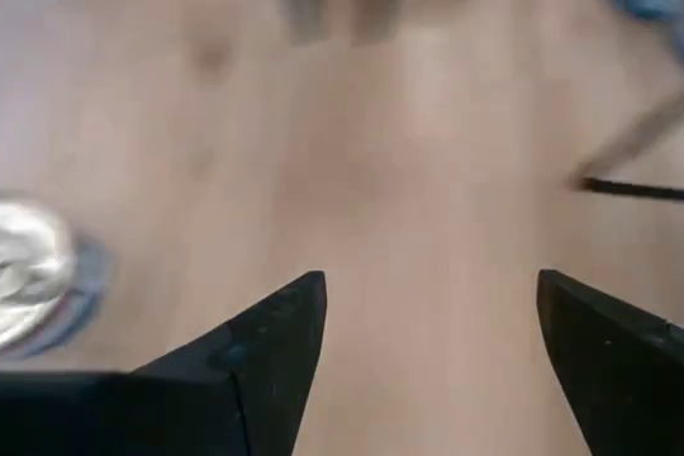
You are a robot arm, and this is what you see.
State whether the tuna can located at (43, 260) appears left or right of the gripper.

Left

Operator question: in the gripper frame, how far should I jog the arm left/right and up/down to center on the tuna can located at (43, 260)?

19.0 centimeters to the left, then 3.5 centimeters down

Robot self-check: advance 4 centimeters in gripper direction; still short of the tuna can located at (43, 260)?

Yes

